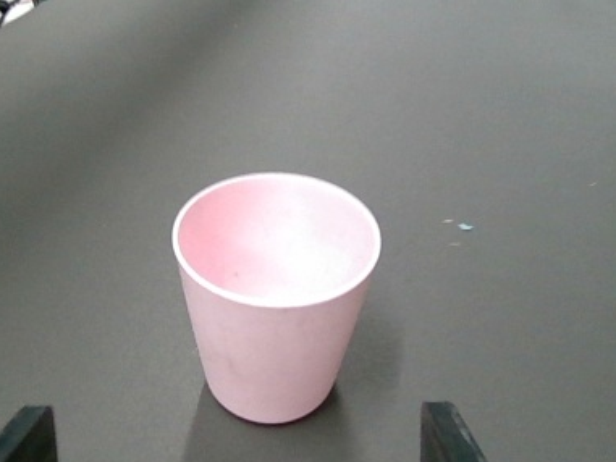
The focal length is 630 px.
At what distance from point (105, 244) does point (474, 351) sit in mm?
200

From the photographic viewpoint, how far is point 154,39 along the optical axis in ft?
1.88

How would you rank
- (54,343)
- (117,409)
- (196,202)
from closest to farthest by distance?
(196,202) → (117,409) → (54,343)

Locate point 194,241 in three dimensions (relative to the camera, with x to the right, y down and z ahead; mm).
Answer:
(-44, 4, 241)

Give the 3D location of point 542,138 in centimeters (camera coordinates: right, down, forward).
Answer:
(17.4, -6.9, 47.0)

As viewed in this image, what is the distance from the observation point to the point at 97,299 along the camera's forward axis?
12.18 inches

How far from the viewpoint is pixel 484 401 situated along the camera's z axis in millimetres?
279

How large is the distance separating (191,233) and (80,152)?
0.21 metres

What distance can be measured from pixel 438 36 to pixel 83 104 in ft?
1.15

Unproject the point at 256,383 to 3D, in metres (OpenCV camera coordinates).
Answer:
(-0.020, 0.057, 0.237)

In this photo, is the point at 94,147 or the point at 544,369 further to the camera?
the point at 94,147

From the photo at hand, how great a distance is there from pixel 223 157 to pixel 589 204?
239 mm

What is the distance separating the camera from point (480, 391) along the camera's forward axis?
0.930 ft

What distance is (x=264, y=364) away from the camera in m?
0.23

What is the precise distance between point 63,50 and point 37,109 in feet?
0.36

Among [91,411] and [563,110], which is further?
[563,110]

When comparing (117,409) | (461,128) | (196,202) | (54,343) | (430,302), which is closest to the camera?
(196,202)

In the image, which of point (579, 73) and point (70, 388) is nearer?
point (70, 388)

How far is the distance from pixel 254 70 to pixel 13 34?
9.13 inches

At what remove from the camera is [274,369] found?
229 mm

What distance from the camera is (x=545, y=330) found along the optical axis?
31.5 centimetres

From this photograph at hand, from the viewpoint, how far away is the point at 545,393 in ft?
0.94

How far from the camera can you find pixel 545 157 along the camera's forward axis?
44.9cm
